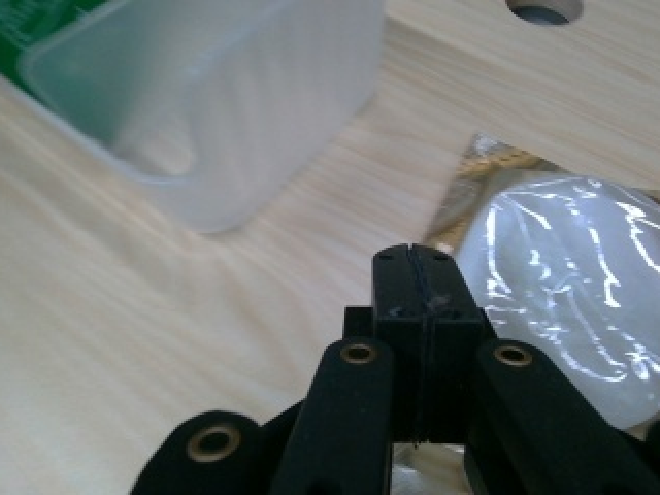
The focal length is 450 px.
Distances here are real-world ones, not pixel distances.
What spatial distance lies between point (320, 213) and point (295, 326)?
0.183 feet

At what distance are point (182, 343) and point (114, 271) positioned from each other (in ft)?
0.162

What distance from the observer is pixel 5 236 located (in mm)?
219

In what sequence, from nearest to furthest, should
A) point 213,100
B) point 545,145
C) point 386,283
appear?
point 386,283 → point 213,100 → point 545,145

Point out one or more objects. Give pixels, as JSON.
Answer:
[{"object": "shiny bag", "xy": [597, 256]}]

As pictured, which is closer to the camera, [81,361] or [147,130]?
[81,361]

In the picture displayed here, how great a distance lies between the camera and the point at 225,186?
0.593 feet

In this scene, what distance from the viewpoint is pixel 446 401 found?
0.077 meters

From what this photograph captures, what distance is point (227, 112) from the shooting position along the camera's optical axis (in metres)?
0.157

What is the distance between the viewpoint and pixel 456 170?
0.217 m

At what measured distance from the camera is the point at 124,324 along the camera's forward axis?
0.627ft

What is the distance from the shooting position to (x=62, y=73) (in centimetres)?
18.6

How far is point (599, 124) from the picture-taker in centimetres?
22.4

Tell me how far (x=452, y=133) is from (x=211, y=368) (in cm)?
16.2

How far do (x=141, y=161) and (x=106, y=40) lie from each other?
6.0 centimetres

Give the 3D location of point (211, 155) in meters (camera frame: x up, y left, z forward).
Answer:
(0.033, 0.042, 0.163)

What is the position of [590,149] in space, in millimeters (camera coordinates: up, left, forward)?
(50, -132, 216)

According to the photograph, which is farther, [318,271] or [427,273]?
[318,271]
